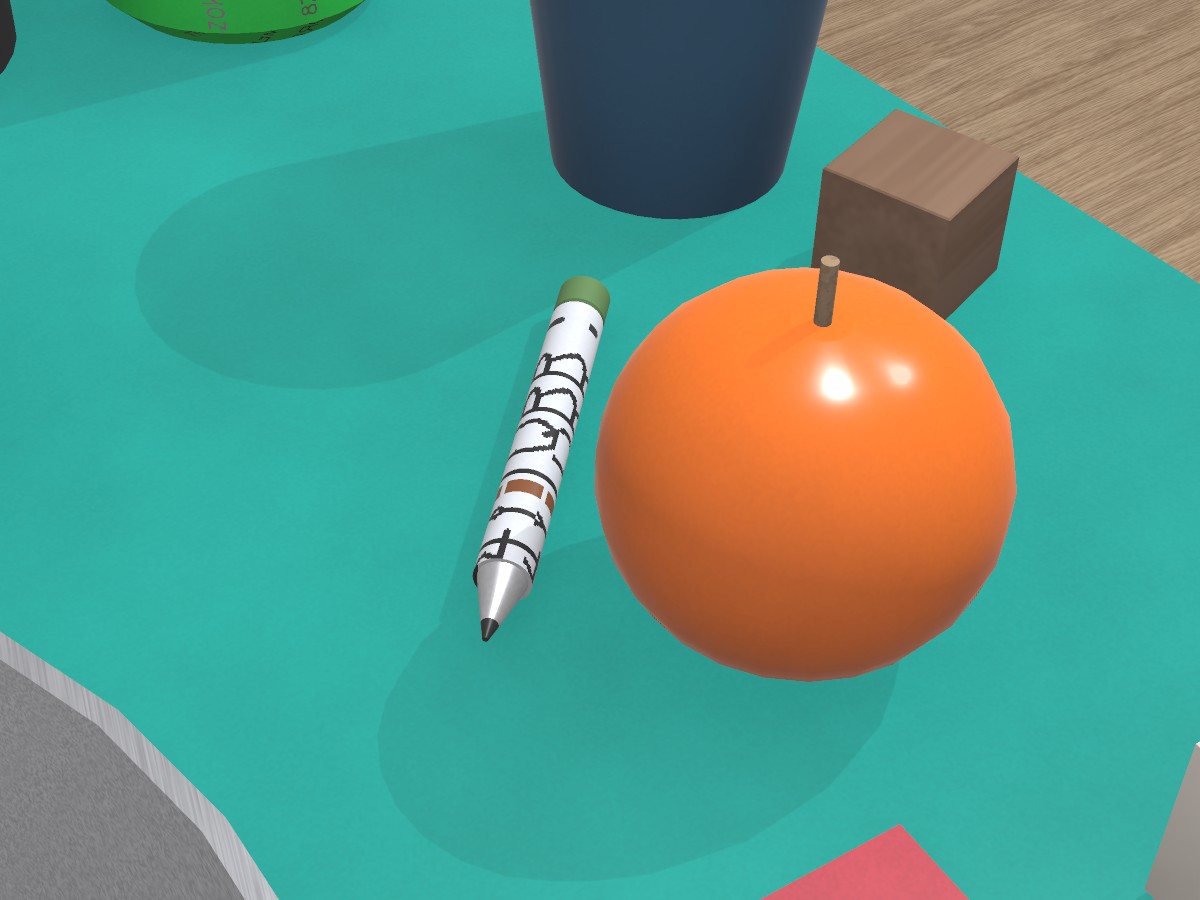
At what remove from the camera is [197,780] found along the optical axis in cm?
27.3

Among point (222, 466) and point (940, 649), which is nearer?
point (940, 649)

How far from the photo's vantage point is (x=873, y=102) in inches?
16.22

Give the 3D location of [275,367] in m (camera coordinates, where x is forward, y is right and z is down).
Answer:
(0.341, -0.057, -0.014)

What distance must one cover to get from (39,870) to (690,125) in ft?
0.624

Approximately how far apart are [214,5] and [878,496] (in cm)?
22.0

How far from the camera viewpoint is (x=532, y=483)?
0.307 meters

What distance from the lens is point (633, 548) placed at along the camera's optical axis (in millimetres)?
269

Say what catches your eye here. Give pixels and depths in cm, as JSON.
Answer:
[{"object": "pen", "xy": [539, 452], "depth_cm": 31.3}]

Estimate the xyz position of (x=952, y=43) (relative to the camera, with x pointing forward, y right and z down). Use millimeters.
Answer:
(2218, 402, -463)

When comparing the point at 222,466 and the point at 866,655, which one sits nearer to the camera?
the point at 866,655

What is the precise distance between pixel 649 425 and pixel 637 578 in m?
0.023

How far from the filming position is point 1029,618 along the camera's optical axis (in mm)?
301

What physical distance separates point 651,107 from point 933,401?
4.69 inches

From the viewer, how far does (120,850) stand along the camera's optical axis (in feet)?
0.721

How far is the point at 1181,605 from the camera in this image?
11.95 inches

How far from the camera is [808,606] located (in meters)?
0.258

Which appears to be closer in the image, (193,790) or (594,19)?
(193,790)
